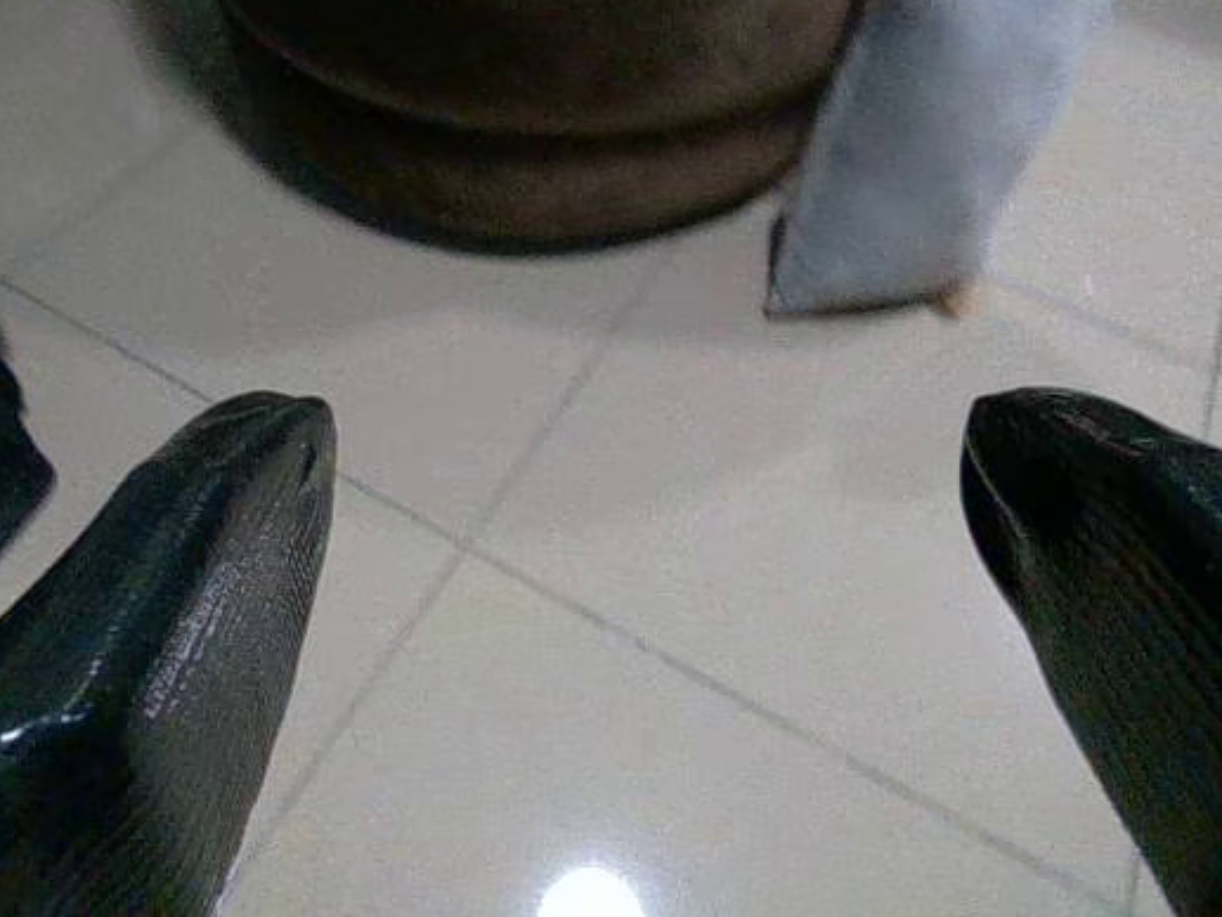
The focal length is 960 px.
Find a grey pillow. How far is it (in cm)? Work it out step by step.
Pixel: (941, 102)
Opposite edges: (841, 67), (1038, 141)
Size in pixels = sqrt((1038 - 841)**2 + (141 - 67)**2) = 210 px
Physical size ~ 19.1 cm
Distance = focal length * physical size / size in pixels = 960 * 19.1 / 210 = 87.3 cm
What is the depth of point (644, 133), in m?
0.894
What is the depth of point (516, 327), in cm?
97.5
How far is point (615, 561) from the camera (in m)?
0.836
